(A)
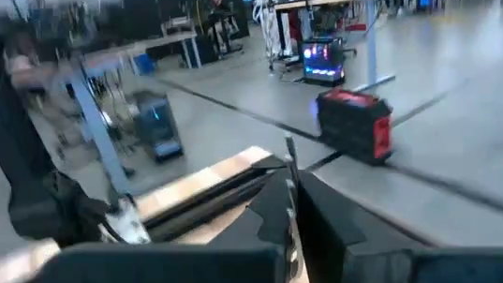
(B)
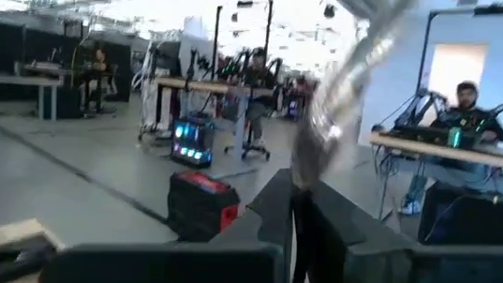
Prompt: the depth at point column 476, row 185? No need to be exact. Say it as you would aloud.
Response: One hundred ninety-six centimetres.

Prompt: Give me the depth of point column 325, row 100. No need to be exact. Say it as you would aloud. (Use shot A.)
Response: One hundred ninety-three centimetres.

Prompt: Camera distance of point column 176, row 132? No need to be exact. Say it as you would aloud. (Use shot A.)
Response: Two hundred forty-eight centimetres.

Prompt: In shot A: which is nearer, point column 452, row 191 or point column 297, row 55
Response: Point column 452, row 191.

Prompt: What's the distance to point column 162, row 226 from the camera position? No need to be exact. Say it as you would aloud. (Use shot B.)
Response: Two hundred thirteen centimetres.

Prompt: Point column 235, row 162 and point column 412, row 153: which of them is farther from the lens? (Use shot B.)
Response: Point column 235, row 162.

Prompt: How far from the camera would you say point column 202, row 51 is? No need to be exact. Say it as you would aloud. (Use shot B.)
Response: Three hundred seventy-five centimetres.

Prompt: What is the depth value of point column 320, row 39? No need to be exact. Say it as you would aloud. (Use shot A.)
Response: Three hundred thirty-two centimetres.

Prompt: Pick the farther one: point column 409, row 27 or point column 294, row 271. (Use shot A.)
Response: Point column 409, row 27.

